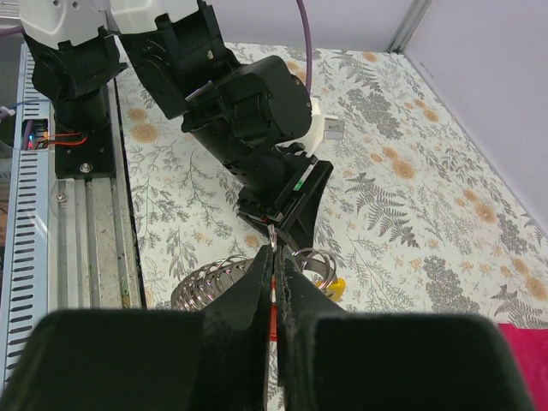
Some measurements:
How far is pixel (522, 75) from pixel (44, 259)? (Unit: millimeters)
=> 857 mm
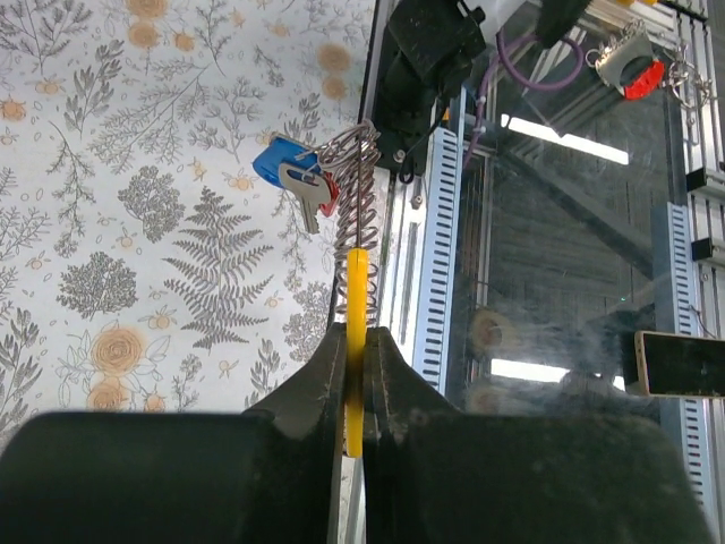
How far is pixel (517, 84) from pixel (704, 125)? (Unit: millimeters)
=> 360 mm
